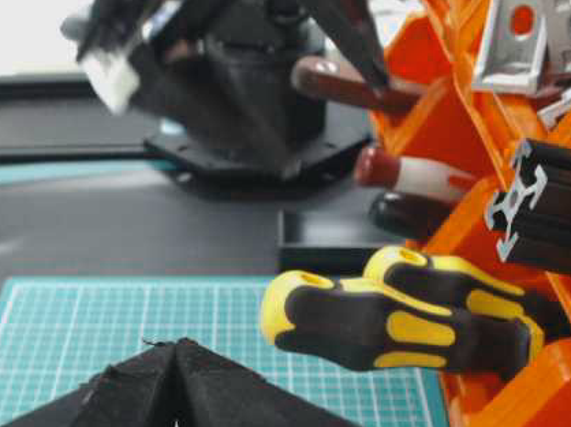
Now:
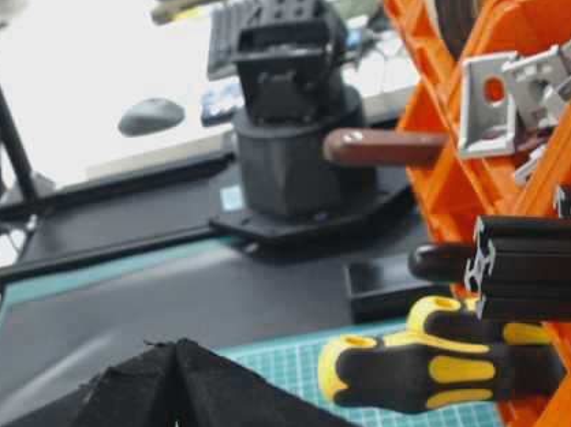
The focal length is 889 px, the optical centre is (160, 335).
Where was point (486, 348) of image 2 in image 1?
[448, 312]
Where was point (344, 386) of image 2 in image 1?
[291, 327]
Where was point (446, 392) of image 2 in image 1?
[398, 352]
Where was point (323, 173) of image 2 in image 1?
[274, 112]
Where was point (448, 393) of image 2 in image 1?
[401, 354]
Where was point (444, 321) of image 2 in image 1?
[404, 276]
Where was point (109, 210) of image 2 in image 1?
[38, 111]
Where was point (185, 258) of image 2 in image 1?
[112, 175]
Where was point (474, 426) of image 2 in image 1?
[390, 399]
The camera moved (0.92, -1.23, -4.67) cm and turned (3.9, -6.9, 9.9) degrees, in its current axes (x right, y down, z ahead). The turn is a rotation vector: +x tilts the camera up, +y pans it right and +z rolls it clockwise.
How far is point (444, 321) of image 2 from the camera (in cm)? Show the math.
Same point in image 1: (404, 276)
Lens distortion: small
Without the rotation = (404, 276) rotated by (-3.9, 6.9, -9.9) degrees = (513, 283)
Shift in x = 513 − 444 = 69 px
Pixels from centre = 513 − 160 = 353 px
Depth = (focal length × move right − pixels from centre × move ahead) / shift = (889 × 0.92 − 353 × (-4.67)) / 69 = (817.88 − (-1648.51)) / 69 = 2466.39 / 69 = 35.7 cm
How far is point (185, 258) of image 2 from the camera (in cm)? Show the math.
Same point in image 1: (112, 175)
Lens distortion: small
Without the rotation = (112, 175) rotated by (-3.9, 6.9, -9.9) degrees = (197, 238)
Shift in y = 238 − 258 = -20 px
Pixels from centre = 238 − 335 = -97 px
Depth = (focal length × move down − pixels from centre × move ahead) / shift = (889 × (-1.23) − (-97) × (-4.67)) / (-20) = (-1093.47 − 452.99) / (-20) = -1546.46 / (-20) = 77.3 cm
